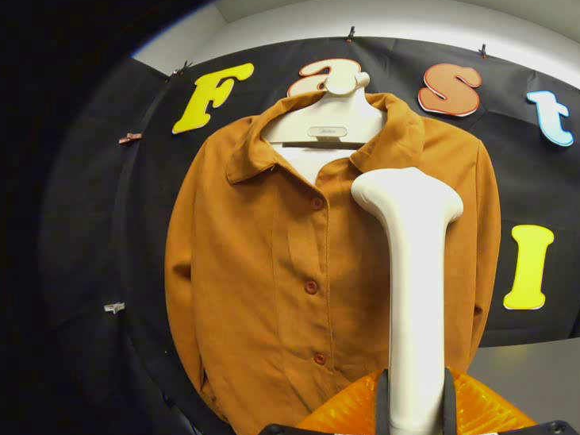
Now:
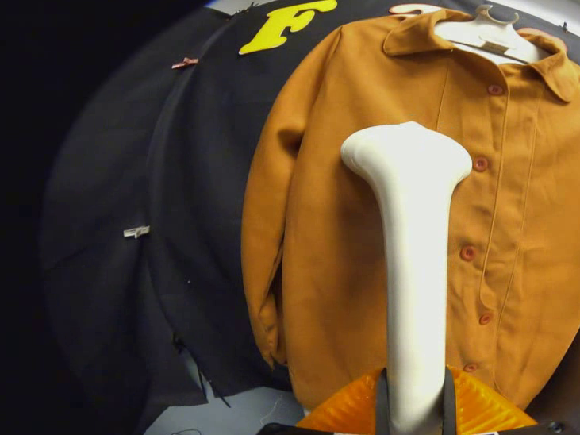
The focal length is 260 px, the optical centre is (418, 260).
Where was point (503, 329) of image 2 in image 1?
hidden
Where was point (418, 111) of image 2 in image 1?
[257, 242]
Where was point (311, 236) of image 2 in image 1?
[211, 345]
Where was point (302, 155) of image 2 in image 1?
[192, 284]
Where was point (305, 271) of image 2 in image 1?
[215, 368]
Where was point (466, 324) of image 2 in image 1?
hidden
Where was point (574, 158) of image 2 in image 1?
hidden
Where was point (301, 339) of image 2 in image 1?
[228, 413]
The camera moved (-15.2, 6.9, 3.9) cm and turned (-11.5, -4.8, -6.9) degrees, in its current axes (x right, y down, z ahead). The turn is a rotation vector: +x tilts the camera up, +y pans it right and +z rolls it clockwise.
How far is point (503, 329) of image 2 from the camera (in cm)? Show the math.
Match in image 1: hidden, so can't triangulate
Depth by eye: about 27.7 cm
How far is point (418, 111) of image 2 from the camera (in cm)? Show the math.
Match in image 1: (257, 242)
Lens distortion: too large to triangulate
Depth by eye: about 20.9 cm
